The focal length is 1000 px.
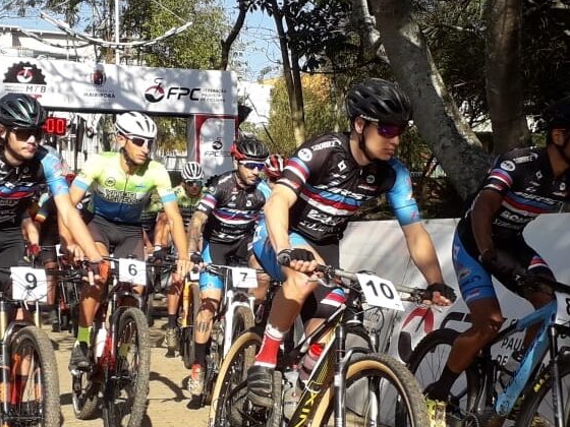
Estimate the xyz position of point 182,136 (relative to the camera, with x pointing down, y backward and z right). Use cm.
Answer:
(-395, -5131, -526)

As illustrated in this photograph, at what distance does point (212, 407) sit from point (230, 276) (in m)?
1.77

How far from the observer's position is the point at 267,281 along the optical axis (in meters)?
7.18

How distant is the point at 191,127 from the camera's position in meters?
18.6

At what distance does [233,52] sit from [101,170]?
1291 inches

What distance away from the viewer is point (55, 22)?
1230 inches

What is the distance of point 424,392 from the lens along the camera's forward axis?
5.64 metres

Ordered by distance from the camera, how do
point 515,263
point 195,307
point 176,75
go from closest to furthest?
point 515,263
point 195,307
point 176,75

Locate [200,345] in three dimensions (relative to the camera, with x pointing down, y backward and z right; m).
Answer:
(1.05, -7.95, -0.68)

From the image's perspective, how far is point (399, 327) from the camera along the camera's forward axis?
24.0 feet

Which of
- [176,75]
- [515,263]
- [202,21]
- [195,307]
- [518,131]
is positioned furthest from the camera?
[202,21]

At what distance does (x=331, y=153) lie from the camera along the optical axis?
511 centimetres

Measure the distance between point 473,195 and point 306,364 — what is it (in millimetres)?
1561

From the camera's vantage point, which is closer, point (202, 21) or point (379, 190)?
point (379, 190)

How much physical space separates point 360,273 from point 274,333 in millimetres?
847

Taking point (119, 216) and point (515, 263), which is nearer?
point (515, 263)

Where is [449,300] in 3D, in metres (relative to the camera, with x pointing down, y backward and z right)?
(0.40, -4.60, 0.75)

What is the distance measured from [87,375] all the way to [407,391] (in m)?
3.23

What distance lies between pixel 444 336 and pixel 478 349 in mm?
374

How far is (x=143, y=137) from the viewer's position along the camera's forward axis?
23.4ft

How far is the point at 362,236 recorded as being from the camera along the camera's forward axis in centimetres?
837

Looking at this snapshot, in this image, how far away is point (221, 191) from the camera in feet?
29.6
